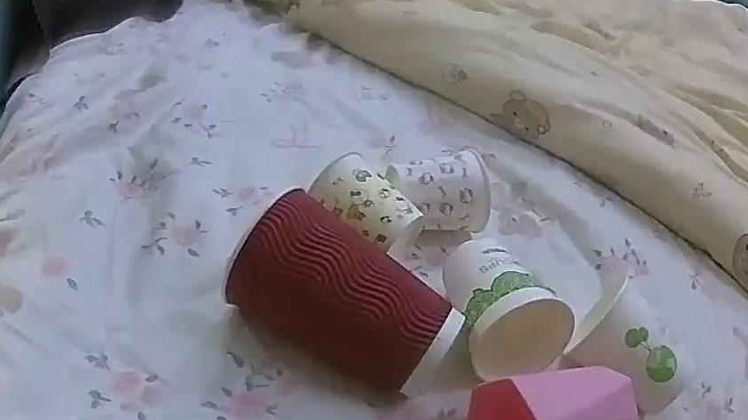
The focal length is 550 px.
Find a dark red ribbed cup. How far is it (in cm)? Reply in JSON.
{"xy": [303, 275], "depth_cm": 30.1}
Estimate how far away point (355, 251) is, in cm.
31.0
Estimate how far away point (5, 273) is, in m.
0.335
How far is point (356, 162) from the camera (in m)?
0.386
